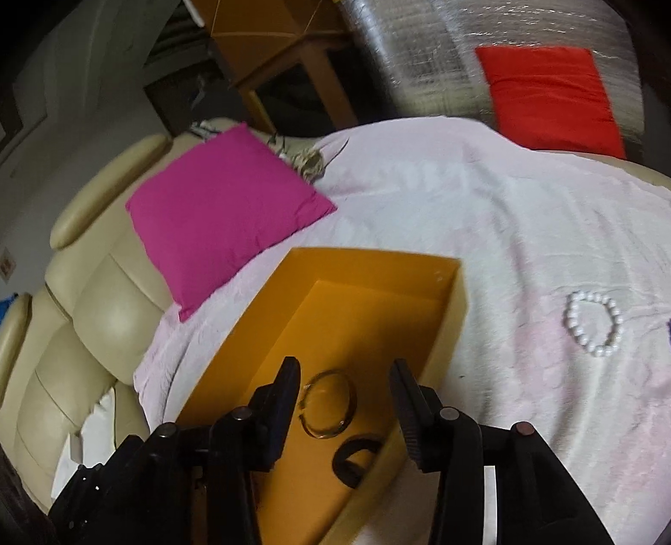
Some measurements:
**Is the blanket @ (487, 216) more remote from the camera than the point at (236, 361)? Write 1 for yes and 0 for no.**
1

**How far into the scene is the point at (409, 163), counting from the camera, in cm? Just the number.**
48.7

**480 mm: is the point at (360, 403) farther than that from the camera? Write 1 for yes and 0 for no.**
0

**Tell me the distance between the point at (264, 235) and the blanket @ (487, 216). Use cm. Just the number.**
38.4

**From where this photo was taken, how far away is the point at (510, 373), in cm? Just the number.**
16.4

